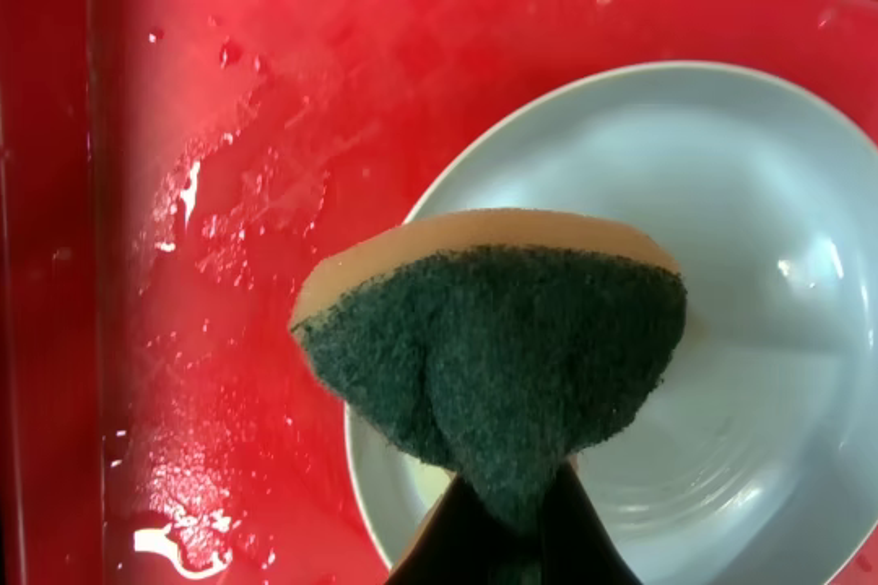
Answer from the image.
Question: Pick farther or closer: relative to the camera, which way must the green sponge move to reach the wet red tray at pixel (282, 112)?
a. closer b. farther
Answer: b.

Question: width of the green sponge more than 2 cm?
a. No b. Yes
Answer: b.

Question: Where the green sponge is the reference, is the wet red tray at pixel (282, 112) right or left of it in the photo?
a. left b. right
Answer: a.

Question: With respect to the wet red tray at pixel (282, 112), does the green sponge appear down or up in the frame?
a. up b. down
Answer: b.

